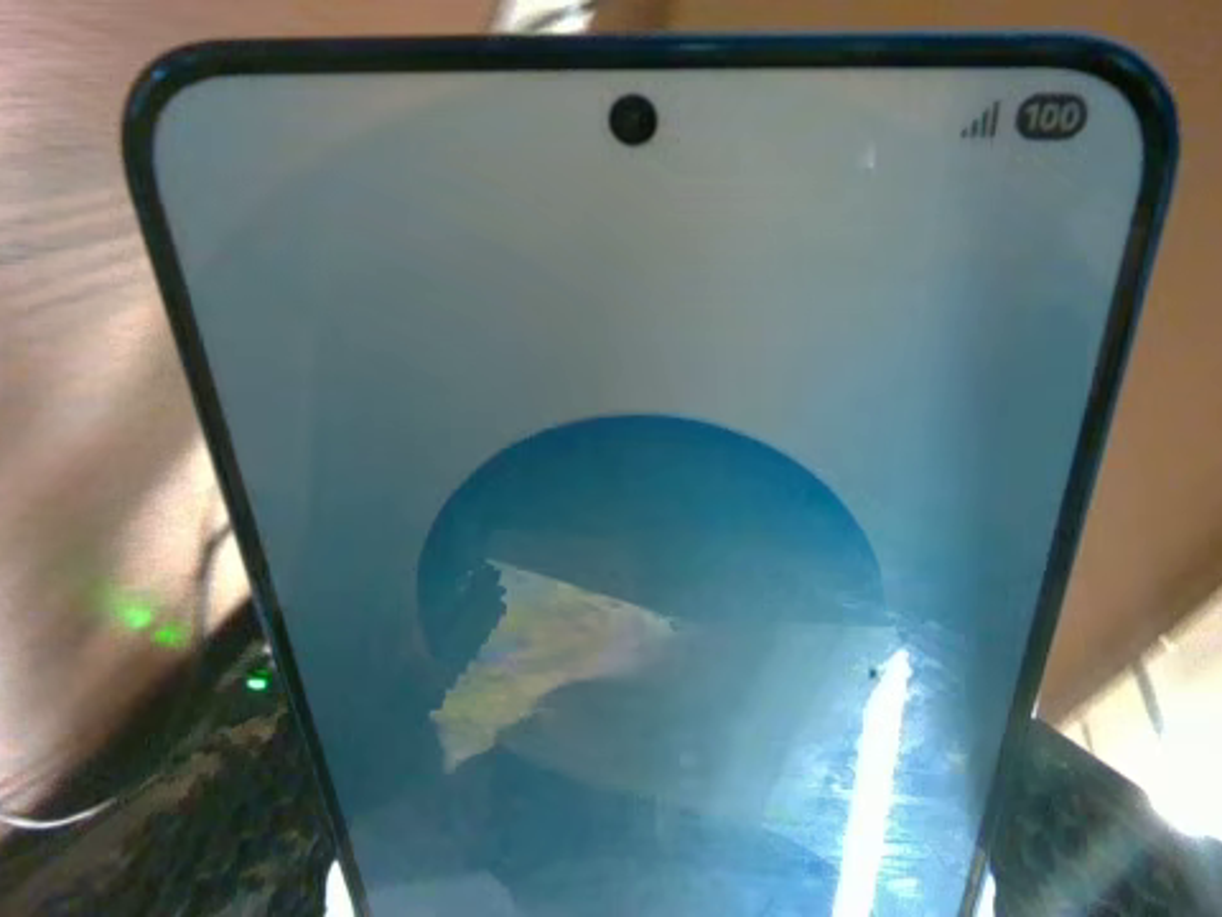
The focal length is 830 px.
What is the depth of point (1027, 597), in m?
0.078
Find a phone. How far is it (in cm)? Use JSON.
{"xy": [655, 309], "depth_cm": 6.8}
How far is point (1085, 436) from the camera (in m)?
0.071
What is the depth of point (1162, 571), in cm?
89.1
